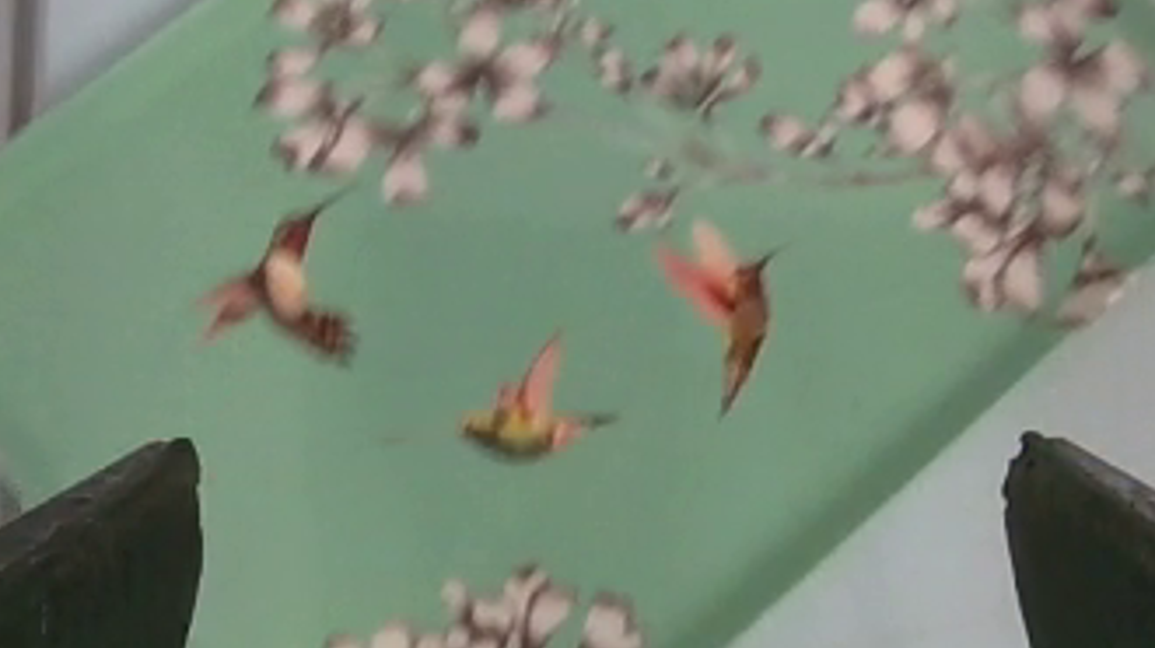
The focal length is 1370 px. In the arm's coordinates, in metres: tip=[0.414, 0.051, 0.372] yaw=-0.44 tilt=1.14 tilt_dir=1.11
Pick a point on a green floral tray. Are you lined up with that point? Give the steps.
Green floral tray: pixel (621, 190)
Spot straight below the gripper: (566, 605)
Error right in the picture ≈ 0.020 m
Error up in the picture ≈ 0.153 m
Picture right, in the arm's axes = (cos(yaw), sin(yaw)) = (cos(-0.44), sin(-0.44)) = (0.905, -0.426)
Picture up, in the arm's axes = (-sin(yaw), cos(yaw)) = (0.426, 0.905)
Move = error right · picture right + error up · picture up = 0.020 · (0.905, -0.426) + 0.153 · (0.426, 0.905) = (0.083, 0.130) m
New position = tip + move = (0.414, 0.051) + (0.083, 0.130) = (0.497, 0.181) m
Distance to move = √(0.083² + 0.130²) = 0.154 m
Lined up (within 0.02 m)? 0.154 ≥ 0.02, so no
